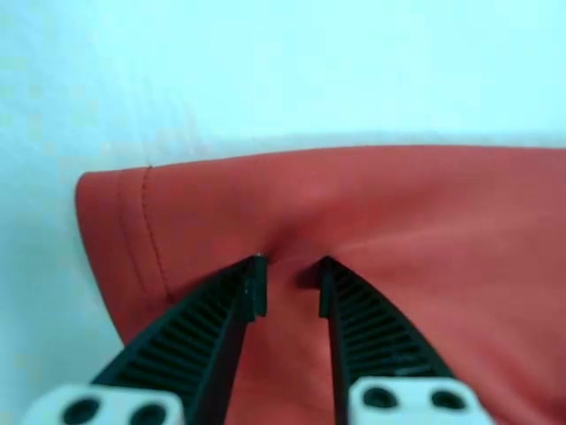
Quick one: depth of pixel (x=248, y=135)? 0.131 m
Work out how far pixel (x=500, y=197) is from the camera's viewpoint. 0.144 m
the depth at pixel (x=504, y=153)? 0.137 m
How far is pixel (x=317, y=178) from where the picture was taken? 0.126 m
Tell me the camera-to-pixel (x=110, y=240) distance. 0.128 m
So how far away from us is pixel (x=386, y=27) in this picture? 0.125 m
